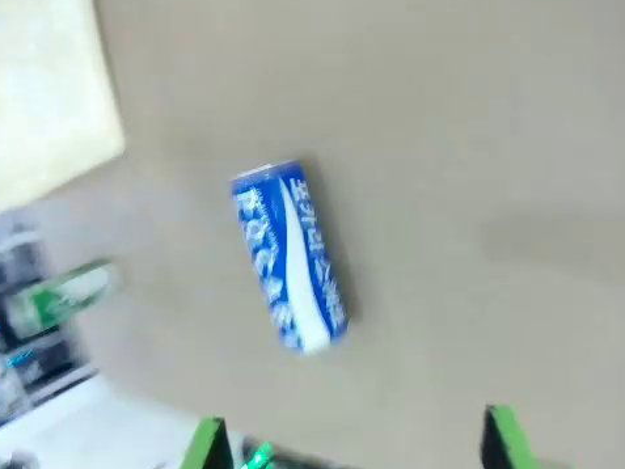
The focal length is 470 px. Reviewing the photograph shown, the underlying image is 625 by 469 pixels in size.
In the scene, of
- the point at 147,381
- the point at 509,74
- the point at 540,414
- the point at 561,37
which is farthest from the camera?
the point at 147,381

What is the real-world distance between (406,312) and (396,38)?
19.0 cm

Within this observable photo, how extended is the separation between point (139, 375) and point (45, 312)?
0.21 meters

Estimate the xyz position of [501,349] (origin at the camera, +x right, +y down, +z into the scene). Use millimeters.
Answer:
(128, 76, 296)

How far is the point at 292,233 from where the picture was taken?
0.33 meters

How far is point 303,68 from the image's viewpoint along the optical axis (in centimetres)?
32.3

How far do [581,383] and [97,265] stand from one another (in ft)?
1.86

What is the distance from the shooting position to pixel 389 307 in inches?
13.52

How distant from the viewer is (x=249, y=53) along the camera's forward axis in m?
0.35

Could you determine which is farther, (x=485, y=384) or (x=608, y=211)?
(x=485, y=384)

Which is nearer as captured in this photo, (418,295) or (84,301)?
(418,295)

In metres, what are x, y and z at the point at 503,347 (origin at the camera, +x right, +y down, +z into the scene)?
(0.129, 0.075, 0.293)

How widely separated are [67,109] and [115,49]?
0.08m

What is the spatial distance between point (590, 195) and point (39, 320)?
0.57 meters

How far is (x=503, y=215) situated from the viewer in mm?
270

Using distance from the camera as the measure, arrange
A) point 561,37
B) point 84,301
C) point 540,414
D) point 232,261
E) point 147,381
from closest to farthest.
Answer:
1. point 561,37
2. point 540,414
3. point 232,261
4. point 84,301
5. point 147,381

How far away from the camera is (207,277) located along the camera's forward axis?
18.49 inches

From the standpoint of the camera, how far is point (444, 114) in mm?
274

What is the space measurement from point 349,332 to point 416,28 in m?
0.23

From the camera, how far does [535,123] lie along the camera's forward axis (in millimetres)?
242

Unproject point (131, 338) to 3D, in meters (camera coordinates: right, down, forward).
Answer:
(-0.263, 0.148, 0.639)

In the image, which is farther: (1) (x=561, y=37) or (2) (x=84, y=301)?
(2) (x=84, y=301)

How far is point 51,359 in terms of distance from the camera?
3.21 meters
